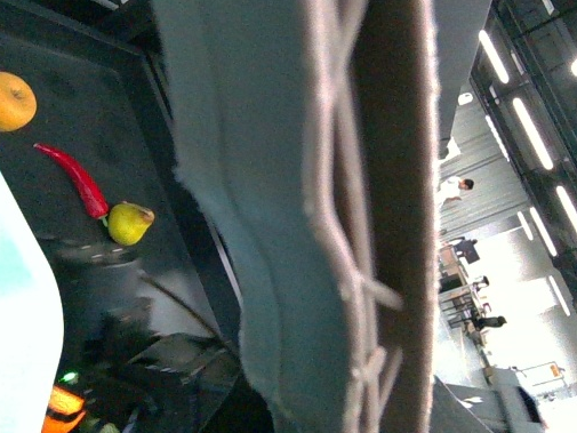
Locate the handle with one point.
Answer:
(326,150)

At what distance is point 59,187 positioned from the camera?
668mm

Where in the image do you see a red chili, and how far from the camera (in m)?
(79, 182), 0.686 m

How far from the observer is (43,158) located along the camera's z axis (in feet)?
2.166

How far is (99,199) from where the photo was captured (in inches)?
27.50

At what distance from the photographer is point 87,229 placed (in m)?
0.687
